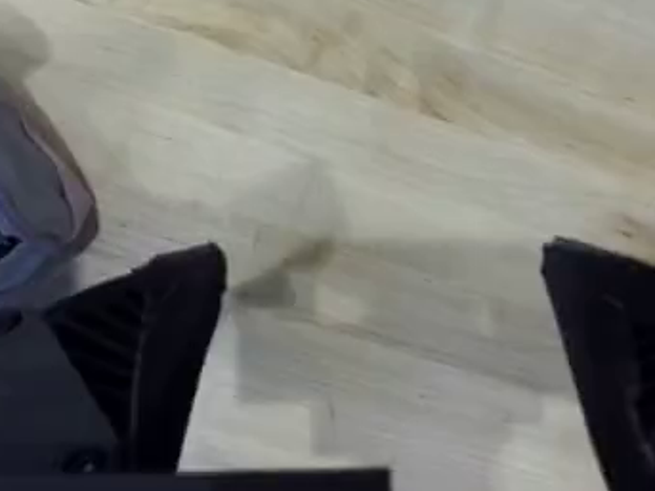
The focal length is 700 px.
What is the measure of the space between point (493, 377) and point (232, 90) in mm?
225

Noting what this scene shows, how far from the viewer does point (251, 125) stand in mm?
403

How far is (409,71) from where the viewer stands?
41.0 cm

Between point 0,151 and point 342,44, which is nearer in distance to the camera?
point 0,151

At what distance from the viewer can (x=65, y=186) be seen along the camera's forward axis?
0.37 meters

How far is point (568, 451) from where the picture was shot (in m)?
0.41

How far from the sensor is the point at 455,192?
0.41 meters

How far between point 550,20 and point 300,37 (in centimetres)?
15.4

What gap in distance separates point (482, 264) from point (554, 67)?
13.0 centimetres

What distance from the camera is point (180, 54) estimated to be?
40.2 centimetres

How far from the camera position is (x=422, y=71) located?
410 millimetres

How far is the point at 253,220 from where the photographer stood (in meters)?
0.40

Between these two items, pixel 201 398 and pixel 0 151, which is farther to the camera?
pixel 201 398

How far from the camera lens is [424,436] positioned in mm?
404

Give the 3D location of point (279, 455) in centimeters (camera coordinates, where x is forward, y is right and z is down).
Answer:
(39.9, -2.6, 11.7)

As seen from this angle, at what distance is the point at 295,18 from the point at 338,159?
3.44 inches

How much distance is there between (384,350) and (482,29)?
0.20m

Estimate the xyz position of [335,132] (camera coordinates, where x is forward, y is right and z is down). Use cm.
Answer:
(40.6, 0.5, -6.6)

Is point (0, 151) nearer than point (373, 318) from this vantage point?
Yes

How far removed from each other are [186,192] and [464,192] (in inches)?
6.34

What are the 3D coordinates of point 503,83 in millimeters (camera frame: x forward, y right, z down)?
(413, 107, -99)
